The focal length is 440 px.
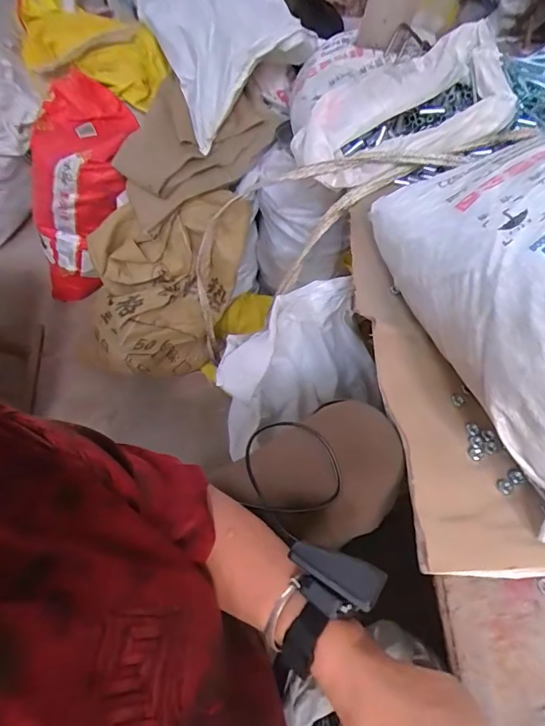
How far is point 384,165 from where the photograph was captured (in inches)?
28.35

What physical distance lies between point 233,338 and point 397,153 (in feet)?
1.389

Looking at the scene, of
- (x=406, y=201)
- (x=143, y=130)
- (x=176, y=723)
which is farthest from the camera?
(x=143, y=130)

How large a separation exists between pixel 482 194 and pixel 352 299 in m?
0.319

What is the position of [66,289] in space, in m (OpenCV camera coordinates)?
(-0.556, -0.197, 1.177)

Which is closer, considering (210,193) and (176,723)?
(176,723)

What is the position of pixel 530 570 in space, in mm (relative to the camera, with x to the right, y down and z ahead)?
(236, 190, 399)

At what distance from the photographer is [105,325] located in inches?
39.89

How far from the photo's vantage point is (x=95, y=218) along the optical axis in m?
1.010

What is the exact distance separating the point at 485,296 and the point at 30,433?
0.373m

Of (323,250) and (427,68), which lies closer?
(427,68)

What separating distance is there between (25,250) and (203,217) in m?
0.670

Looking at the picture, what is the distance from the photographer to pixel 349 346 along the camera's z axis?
30.64 inches

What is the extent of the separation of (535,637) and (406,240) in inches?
16.52

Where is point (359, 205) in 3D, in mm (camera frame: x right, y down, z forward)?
(143, -261, 721)

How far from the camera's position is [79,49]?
41.11 inches

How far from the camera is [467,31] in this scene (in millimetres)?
783

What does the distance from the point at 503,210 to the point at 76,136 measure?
3.036ft

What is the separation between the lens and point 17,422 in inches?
9.47

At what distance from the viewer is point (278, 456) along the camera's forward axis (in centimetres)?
49.1

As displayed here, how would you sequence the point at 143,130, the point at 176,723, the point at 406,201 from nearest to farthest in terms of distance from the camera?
the point at 176,723
the point at 406,201
the point at 143,130

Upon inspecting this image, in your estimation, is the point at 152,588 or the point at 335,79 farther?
the point at 335,79

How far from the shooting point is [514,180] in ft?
1.459
